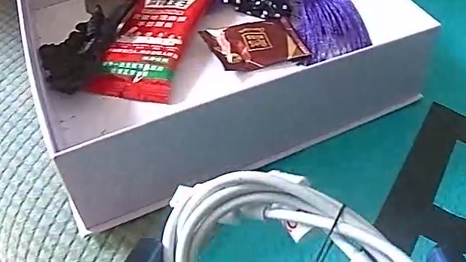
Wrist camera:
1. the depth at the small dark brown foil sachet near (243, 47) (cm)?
It's 36.4 cm away.
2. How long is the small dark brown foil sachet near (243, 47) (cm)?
Roughly 7.2 cm.
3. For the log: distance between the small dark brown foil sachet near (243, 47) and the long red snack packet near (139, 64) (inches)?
Roughly 3.3 in in a straight line.
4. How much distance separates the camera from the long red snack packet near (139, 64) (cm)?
Roughly 33.7 cm from the viewpoint.
